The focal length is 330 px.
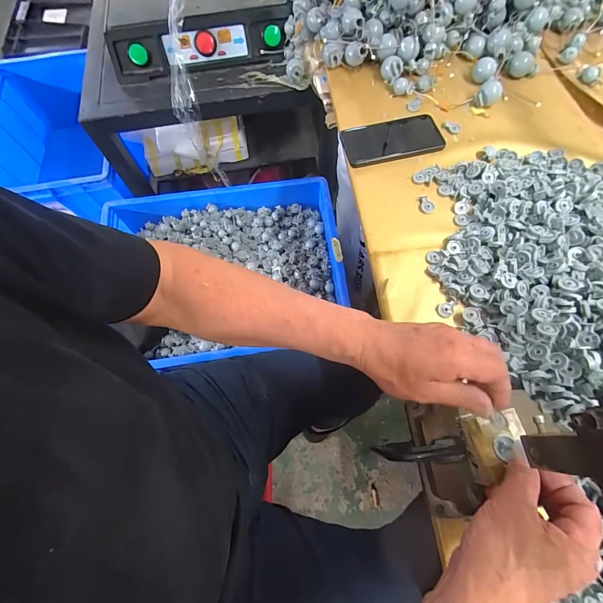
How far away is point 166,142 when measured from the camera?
89.9 centimetres

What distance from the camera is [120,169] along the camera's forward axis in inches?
32.70

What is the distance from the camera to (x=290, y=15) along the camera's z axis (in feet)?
2.149

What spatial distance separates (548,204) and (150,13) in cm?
84.2

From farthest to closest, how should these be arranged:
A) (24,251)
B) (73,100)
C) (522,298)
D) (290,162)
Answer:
(73,100), (290,162), (522,298), (24,251)

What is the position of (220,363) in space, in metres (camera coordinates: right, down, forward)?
(-0.140, 0.108, 0.567)

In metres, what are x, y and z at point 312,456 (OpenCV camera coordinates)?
(0.036, 0.493, 1.040)

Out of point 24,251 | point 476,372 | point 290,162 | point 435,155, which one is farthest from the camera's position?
point 290,162

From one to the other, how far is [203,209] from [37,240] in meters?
0.630

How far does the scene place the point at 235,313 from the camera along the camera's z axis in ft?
1.069

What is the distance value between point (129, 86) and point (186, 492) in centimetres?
81.5

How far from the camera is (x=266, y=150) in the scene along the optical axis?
1.048m

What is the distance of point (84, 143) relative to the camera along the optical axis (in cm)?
119.5

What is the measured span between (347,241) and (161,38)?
2.070 feet

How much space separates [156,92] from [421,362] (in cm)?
79.0

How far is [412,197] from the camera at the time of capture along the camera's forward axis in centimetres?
48.6

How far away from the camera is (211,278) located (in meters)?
0.328

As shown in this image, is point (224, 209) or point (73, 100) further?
point (73, 100)

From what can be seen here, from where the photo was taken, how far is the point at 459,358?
0.283 m

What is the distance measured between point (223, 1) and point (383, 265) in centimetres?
70.4

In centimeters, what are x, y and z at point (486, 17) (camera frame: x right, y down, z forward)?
(31.3, -47.9, 55.3)

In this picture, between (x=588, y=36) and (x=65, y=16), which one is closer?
(x=588, y=36)

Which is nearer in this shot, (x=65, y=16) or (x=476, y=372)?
(x=476, y=372)
